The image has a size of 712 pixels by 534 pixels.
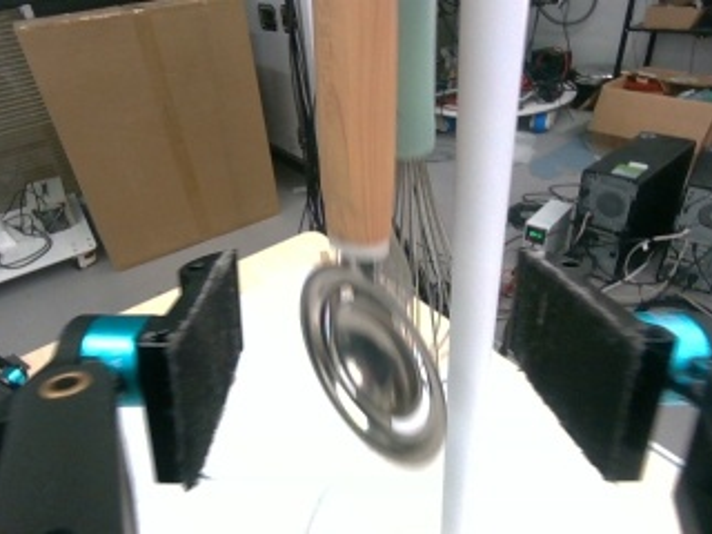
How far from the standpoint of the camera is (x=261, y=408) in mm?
467

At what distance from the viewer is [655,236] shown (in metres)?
1.52

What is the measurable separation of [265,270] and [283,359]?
0.653 feet

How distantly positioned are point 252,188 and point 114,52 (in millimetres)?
706

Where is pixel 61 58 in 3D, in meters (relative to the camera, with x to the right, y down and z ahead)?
(-0.917, -0.647, 1.440)

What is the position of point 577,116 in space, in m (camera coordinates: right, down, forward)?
(1.238, -0.844, 2.779)

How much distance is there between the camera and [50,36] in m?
1.40

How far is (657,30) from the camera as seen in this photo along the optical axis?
2464mm

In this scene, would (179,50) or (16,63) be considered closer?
(179,50)

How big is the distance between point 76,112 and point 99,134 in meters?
0.10

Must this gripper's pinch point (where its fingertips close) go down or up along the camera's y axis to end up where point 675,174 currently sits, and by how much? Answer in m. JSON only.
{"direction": "up", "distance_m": 0.282}

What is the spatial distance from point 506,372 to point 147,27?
159.6 centimetres

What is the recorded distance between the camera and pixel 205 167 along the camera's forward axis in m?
1.86

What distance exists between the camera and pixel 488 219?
171 mm

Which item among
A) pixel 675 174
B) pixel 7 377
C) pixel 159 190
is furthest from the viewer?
pixel 159 190

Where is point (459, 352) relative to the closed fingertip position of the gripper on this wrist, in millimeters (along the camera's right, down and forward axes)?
(42, 31, 98)

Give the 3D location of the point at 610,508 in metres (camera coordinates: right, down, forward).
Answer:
(0.190, 0.181, 0.372)

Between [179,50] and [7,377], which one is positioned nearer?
[7,377]

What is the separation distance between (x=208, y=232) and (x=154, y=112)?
52.0 cm

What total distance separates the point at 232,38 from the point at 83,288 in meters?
1.07

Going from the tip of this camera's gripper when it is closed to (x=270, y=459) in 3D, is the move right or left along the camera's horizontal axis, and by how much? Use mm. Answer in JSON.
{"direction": "left", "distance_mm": 78}

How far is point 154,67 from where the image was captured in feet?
5.24

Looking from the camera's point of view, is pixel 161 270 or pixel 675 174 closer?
pixel 675 174

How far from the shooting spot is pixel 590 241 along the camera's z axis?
1558 millimetres

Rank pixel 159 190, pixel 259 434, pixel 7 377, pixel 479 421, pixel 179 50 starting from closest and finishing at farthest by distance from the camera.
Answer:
pixel 479 421 < pixel 7 377 < pixel 259 434 < pixel 179 50 < pixel 159 190

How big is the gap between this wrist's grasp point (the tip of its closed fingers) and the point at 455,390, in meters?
0.13

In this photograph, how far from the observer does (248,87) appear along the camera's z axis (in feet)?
5.91
